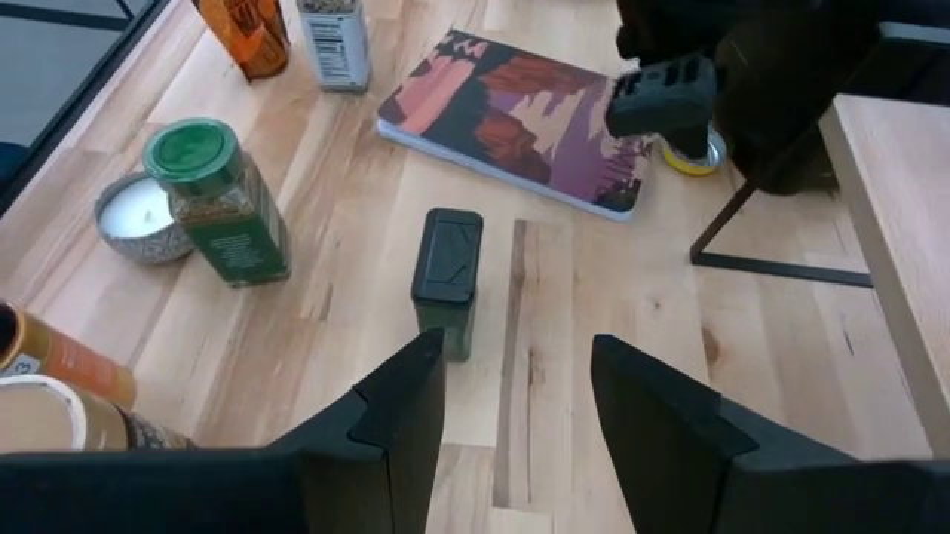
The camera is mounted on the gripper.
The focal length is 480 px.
the green-lidded jar at pixel (215, 200), width
A: 0.032 m B: 0.078 m C: 0.122 m D: 0.050 m
D
longest dimension the green-lidded jar at pixel (215, 200)
A: 0.346 m B: 0.109 m C: 0.194 m D: 0.062 m
B
Could you estimate how far the black-topped green tin at pixel (450, 282) is from the camera?
A: 0.034 m B: 0.065 m C: 0.238 m D: 0.125 m
C
